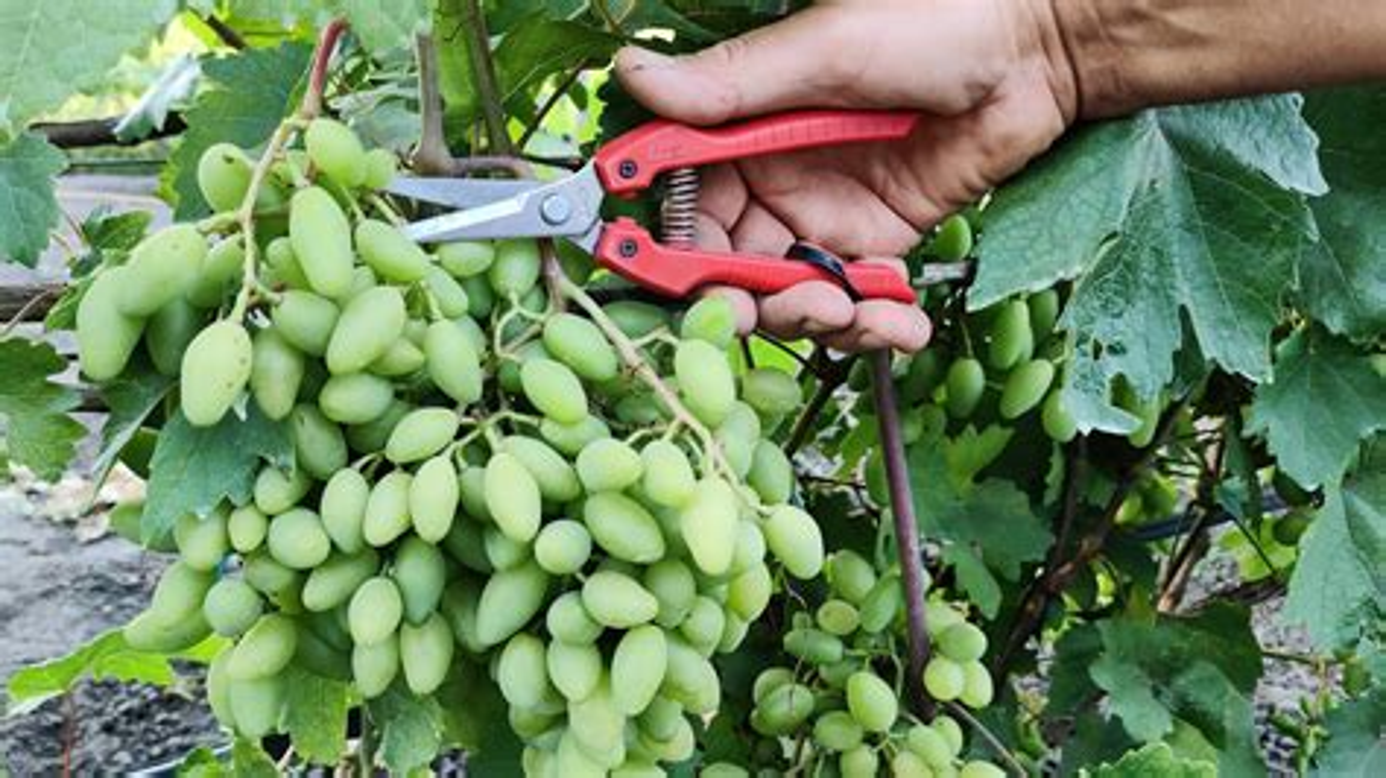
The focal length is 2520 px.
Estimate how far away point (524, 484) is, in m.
0.761
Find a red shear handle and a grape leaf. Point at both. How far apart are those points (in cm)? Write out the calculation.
Red shear handle: pixel (735, 141), depth ≈ 90.6 cm
Grape leaf: pixel (1159, 241), depth ≈ 97.7 cm
Difference in the image plane ≈ 16.9 cm
Depth difference = 97.7 - 90.6 = 7.1 cm
Distance = √(difference in the image plane² + depth difference²) = √(16.9² + 7.1²) = 18.3 cm
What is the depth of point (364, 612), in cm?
77.3
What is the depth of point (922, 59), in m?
0.931
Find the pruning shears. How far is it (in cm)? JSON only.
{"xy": [679, 206], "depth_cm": 91.7}
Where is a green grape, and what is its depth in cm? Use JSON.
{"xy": [106, 326], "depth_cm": 76.3}
